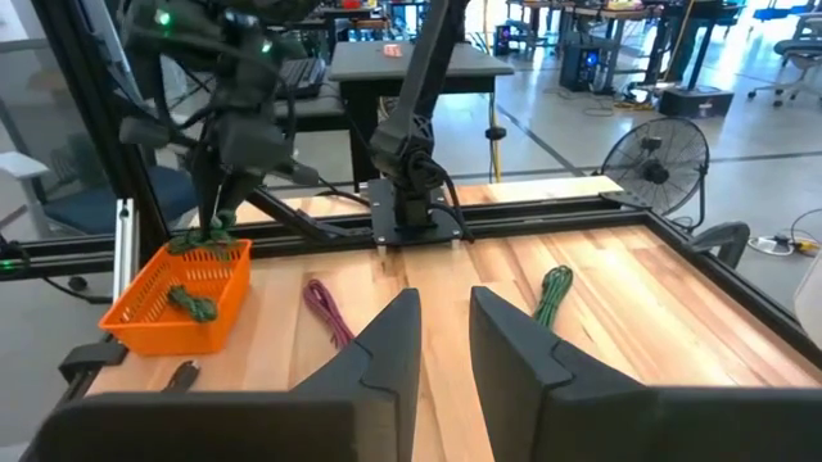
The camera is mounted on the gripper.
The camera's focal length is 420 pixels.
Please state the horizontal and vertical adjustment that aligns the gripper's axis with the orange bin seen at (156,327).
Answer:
Move 0.261 metres to the left and 0.176 metres down.
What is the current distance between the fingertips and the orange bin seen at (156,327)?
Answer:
0.405 metres, roughly.
